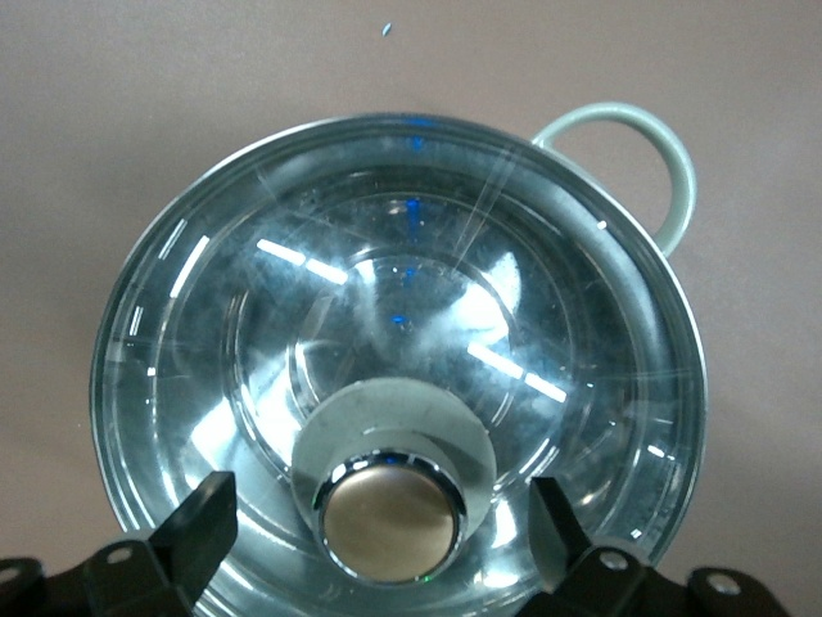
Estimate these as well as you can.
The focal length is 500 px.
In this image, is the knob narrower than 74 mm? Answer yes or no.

Yes

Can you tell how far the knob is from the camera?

135 mm

